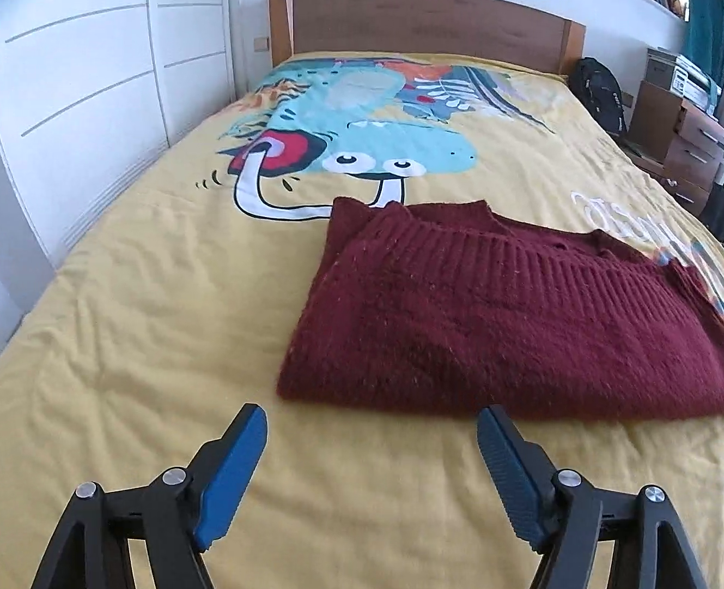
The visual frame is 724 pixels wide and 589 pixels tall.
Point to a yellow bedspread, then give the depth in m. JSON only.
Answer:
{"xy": [110, 365], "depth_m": 0.242}

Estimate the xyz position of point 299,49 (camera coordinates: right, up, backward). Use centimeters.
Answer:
(-32.2, 124.3, -133.2)

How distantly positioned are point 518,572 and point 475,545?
0.123 feet

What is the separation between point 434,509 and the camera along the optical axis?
0.172 metres

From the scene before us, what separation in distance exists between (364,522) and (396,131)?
675mm

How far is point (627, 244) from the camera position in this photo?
1.131 ft

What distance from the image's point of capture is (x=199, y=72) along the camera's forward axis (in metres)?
1.158

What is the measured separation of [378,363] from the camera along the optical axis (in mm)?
212

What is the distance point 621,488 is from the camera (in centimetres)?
16.2

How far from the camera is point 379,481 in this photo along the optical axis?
0.612ft

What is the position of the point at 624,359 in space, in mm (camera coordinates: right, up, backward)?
(219, -50, -212)

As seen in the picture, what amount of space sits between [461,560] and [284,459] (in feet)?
0.433

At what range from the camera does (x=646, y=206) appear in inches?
19.91

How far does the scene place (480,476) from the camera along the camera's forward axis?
0.608 feet

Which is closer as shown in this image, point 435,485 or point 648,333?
point 435,485

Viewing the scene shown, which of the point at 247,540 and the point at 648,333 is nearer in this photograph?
the point at 247,540

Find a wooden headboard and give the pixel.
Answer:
(422, 21)

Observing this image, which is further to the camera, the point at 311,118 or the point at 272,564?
the point at 311,118

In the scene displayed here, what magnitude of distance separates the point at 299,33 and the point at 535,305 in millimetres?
1744
